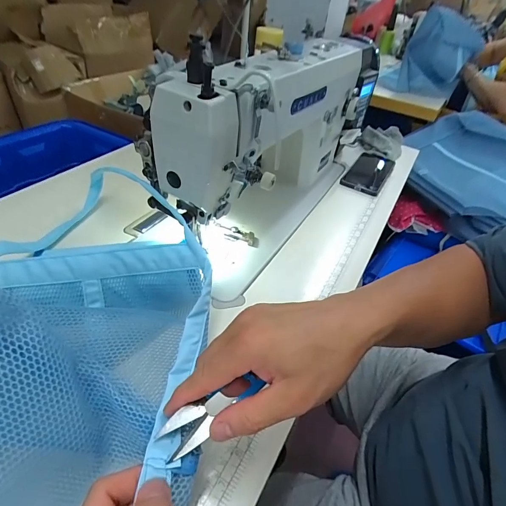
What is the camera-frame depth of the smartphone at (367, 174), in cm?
71.5
